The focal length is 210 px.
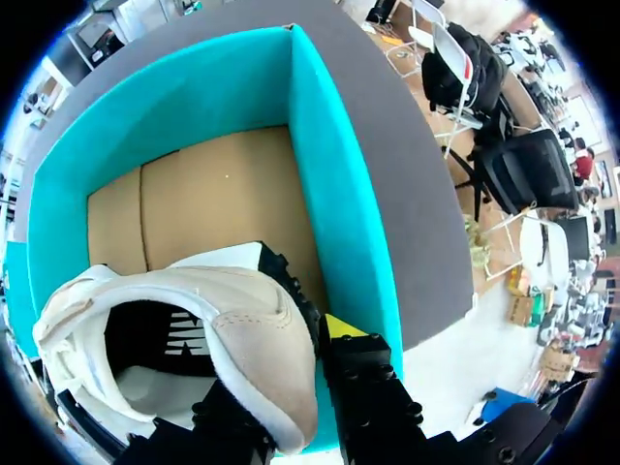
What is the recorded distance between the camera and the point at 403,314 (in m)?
0.232

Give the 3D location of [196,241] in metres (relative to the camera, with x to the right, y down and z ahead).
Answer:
(-0.125, 0.005, 0.204)

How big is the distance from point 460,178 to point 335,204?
1.539 metres

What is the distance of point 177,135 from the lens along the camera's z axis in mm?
182

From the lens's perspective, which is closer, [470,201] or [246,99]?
[246,99]

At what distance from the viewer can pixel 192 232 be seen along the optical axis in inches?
8.06

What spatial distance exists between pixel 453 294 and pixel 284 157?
0.305m

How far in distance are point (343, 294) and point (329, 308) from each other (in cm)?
6.8

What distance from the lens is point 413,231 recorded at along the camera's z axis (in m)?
0.243

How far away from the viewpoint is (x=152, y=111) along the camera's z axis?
12.9cm

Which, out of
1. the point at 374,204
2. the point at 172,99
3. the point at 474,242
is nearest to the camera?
the point at 374,204

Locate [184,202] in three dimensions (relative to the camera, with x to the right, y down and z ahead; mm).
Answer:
(-144, -40, 206)

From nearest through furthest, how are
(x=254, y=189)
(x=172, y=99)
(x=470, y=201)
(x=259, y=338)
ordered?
1. (x=259, y=338)
2. (x=172, y=99)
3. (x=254, y=189)
4. (x=470, y=201)

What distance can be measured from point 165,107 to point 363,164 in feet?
0.640

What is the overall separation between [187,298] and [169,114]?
19.2 centimetres

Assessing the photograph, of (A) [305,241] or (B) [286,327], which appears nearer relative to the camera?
(B) [286,327]

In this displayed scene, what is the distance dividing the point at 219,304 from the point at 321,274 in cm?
15.5

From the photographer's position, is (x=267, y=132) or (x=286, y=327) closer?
(x=286, y=327)

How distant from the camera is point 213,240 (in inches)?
8.15

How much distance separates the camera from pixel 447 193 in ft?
0.839

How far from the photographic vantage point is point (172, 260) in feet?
0.653

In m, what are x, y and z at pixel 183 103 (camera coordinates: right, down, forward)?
(-0.121, -0.131, 0.140)

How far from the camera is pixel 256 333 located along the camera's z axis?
2.54 inches
